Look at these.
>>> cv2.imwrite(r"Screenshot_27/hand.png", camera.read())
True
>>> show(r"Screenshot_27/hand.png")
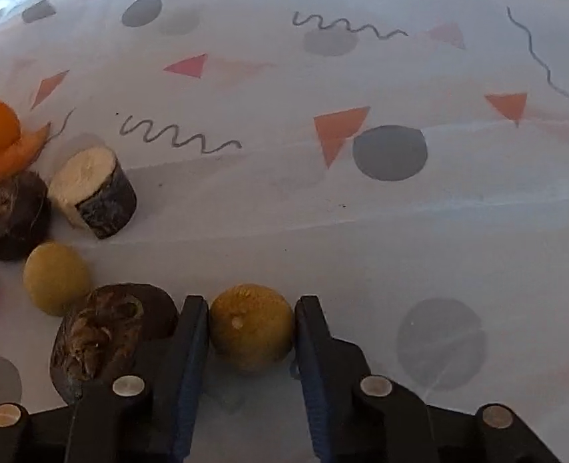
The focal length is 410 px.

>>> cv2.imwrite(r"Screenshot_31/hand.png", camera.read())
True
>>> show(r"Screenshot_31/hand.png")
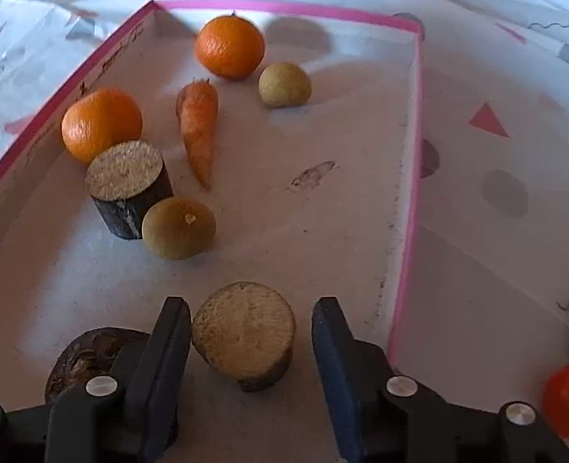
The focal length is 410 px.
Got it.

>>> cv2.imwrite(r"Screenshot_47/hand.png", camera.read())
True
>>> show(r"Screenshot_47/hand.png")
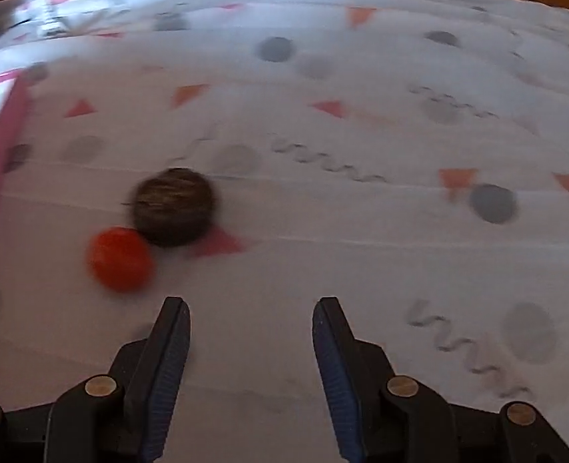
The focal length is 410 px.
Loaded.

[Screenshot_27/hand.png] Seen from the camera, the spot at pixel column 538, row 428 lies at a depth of 0.099 meters.
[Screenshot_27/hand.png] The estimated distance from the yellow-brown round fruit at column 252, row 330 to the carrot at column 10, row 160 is 0.158 meters.
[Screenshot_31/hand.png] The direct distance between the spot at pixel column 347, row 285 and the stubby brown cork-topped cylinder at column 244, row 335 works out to 0.055 meters.
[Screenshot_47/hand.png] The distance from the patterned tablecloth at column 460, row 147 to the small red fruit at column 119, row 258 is 0.206 meters.
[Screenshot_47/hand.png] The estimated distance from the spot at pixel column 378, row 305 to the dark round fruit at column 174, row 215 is 0.100 meters.
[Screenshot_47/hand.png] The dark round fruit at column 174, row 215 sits 0.182 meters from the camera.
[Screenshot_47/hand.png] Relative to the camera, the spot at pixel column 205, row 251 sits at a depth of 0.192 meters.
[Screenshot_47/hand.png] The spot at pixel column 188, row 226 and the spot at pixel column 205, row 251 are 0.016 meters apart.
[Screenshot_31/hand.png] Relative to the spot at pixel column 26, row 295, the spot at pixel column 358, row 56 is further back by 0.082 meters.
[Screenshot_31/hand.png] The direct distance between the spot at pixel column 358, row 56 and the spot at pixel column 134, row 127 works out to 0.146 meters.
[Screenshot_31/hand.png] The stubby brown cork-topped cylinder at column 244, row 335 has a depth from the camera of 0.121 meters.
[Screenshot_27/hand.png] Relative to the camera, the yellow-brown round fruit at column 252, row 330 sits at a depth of 0.110 meters.
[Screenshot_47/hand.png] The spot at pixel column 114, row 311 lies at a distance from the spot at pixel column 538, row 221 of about 0.223 meters.
